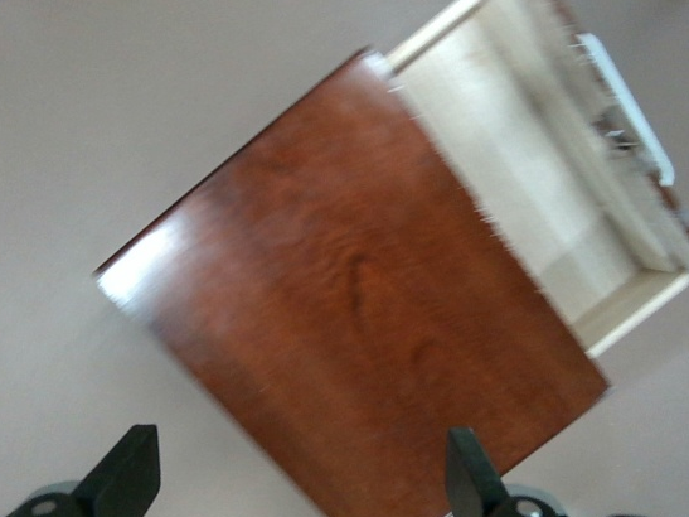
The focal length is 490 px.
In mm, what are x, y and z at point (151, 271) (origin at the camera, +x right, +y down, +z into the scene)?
(-143, 10, 358)

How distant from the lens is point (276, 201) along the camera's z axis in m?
0.36

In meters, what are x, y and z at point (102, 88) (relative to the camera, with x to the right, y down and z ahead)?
(-0.263, -0.184, 0.525)

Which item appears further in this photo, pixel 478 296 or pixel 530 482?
pixel 530 482

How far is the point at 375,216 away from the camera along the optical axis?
14.41 inches

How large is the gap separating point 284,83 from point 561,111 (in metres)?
0.29

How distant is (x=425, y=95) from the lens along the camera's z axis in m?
0.46

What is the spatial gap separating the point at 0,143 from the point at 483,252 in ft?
1.70

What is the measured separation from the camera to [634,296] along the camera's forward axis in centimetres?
46.8

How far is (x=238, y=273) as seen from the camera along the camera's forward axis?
1.192 ft

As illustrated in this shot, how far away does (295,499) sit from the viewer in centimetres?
63.1

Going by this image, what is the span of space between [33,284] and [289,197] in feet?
1.25

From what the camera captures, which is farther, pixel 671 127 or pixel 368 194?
pixel 671 127

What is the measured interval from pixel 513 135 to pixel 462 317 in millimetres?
197

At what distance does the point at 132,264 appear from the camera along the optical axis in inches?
14.01

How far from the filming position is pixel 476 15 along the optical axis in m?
0.44

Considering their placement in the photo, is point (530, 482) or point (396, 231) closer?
point (396, 231)

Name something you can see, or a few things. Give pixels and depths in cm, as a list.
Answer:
- drawer (544,174): 47.9 cm
